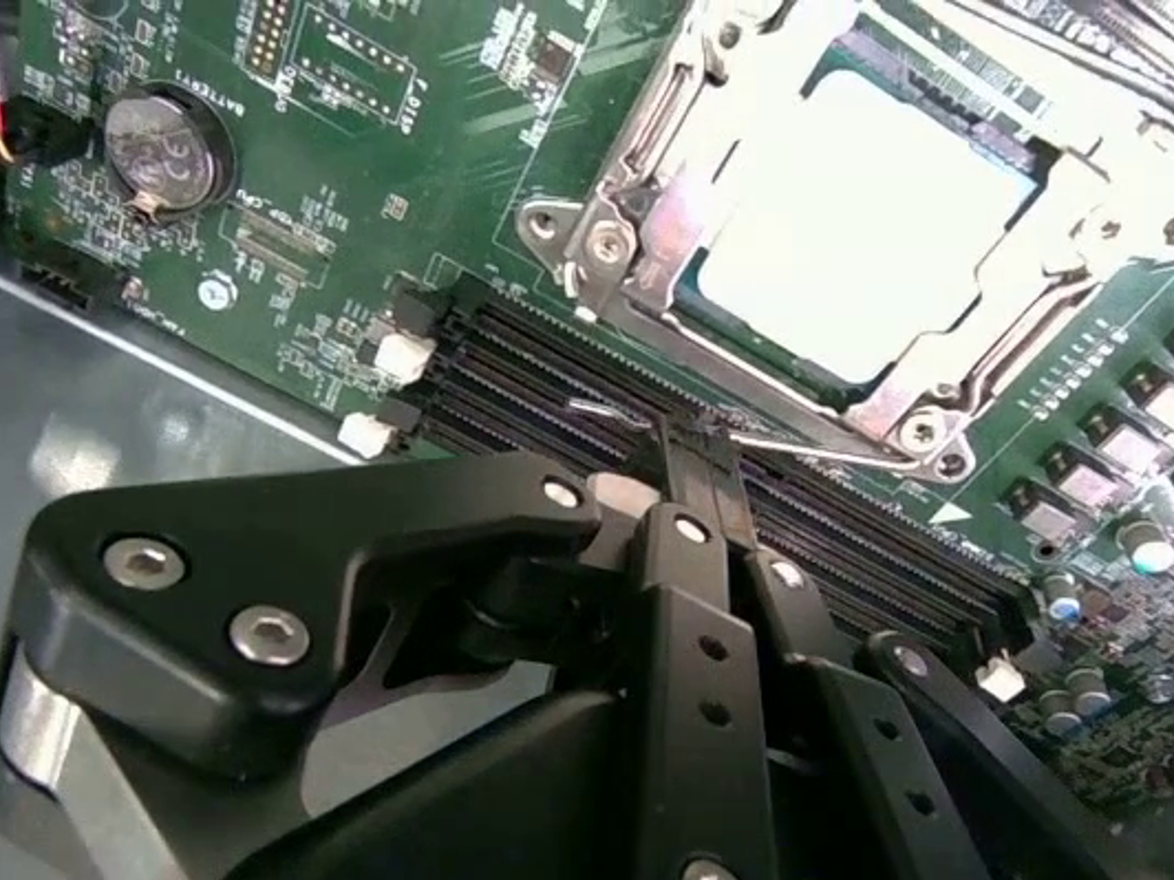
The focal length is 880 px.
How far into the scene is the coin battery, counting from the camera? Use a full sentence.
The coin battery is at a depth of 15.5 centimeters.
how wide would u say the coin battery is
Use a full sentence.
The span of the coin battery from edge to edge is 2.4 centimeters.
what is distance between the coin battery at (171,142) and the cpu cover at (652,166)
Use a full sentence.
Taking depth into account, the coin battery and the cpu cover are 8.6 centimeters apart.
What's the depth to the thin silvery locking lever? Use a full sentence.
In camera coordinates, the thin silvery locking lever has a depth of 17.9 centimeters.
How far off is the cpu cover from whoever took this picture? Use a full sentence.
Seen from the camera, the cpu cover lies at a depth of 14.6 centimeters.
